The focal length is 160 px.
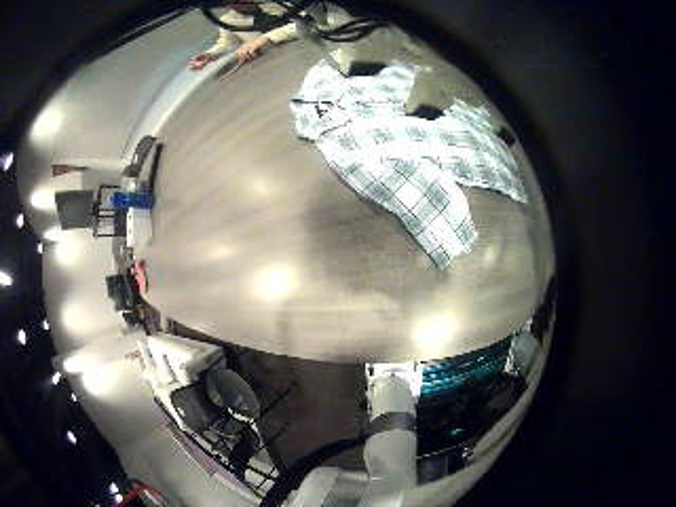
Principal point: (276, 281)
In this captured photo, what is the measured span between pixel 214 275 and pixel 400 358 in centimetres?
44.5

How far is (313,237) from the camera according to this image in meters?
0.256

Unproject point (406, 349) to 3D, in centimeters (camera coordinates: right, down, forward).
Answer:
(21.3, 11.2, 19.6)

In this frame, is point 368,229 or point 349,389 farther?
point 349,389

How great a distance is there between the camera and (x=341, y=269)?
0.241 m

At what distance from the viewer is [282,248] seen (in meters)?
0.291

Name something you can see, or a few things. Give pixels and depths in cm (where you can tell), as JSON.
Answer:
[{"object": "checked shirt", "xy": [412, 148]}, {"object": "wooden table", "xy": [254, 233], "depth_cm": 31.8}]

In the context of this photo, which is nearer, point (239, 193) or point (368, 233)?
point (368, 233)

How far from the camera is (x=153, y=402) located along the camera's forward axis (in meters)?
2.333

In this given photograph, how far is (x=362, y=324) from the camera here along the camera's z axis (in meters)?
0.233

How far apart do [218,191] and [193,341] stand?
1.890 metres

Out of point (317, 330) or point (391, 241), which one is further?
point (317, 330)

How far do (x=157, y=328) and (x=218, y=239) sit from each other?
12.012 feet

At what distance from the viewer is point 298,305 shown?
28.9cm

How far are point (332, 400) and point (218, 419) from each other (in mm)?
1035

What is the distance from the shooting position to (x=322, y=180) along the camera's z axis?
0.232m

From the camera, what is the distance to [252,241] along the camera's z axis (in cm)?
32.3

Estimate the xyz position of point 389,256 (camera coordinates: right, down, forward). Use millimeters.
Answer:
(168, -36, 200)
